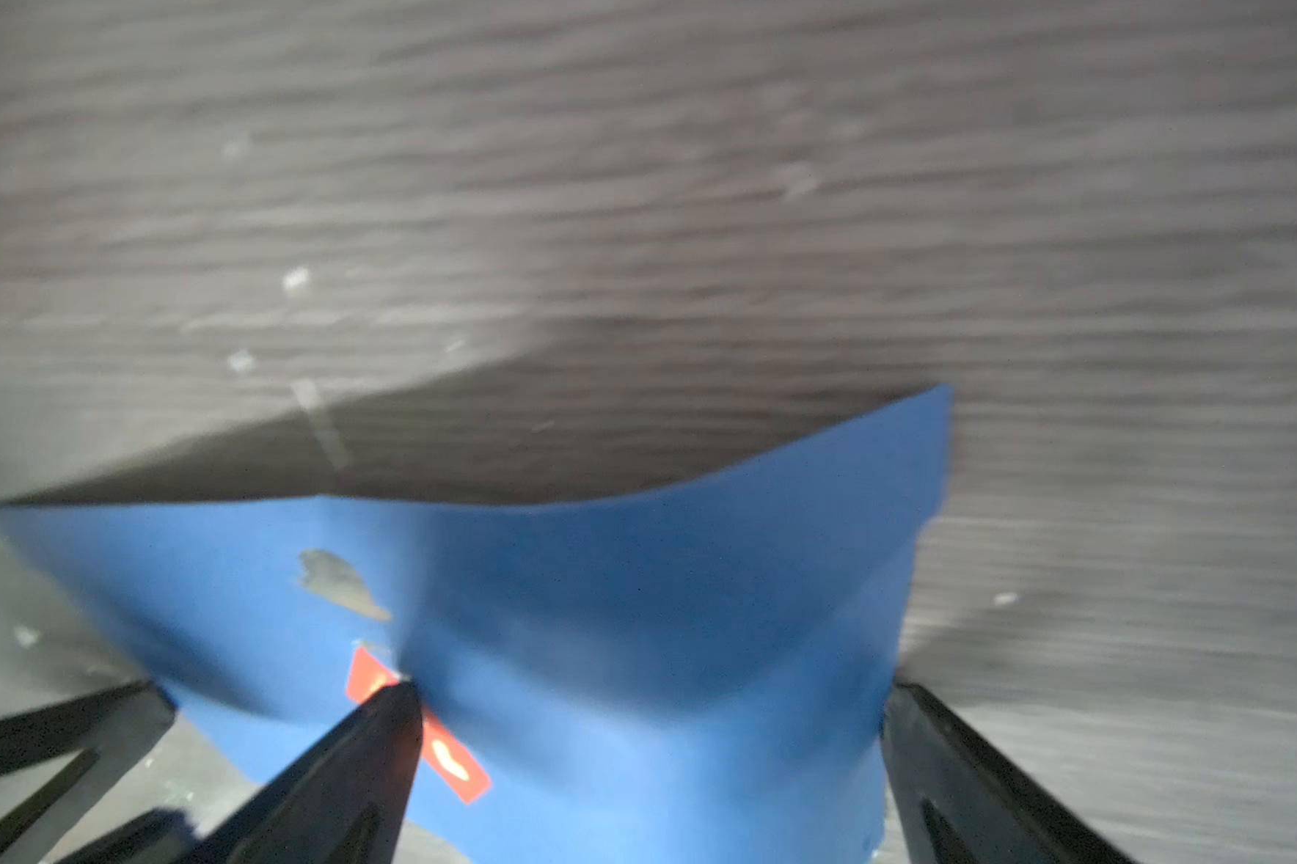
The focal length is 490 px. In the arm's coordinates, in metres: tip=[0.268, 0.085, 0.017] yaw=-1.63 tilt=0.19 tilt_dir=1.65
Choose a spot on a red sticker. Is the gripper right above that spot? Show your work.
Red sticker: pixel (447, 755)
Where the gripper would land: (675, 670)
Offset right in the picture: about -0.052 m
Offset up in the picture: about -0.030 m
Picture right, in the arm's axes = (cos(yaw), sin(yaw)) = (cos(-1.63), sin(-1.63)) = (-0.059, -0.998)
Picture up, in the arm's axes = (-sin(yaw), cos(yaw)) = (0.998, -0.059)
Move = offset right * picture right + offset up * picture up = -0.052 * (-0.059, -0.998) + (-0.030) * (0.998, -0.059) = (-0.027, 0.054) m
New position = tip + move = (0.268, 0.085) + (-0.027, 0.054) = (0.241, 0.139) m
Length of the move = sqrt((-0.027)^2 + 0.054^2) = 0.060 m
Lined up (within 0.02 m)? 0.060 >= 0.02, so no
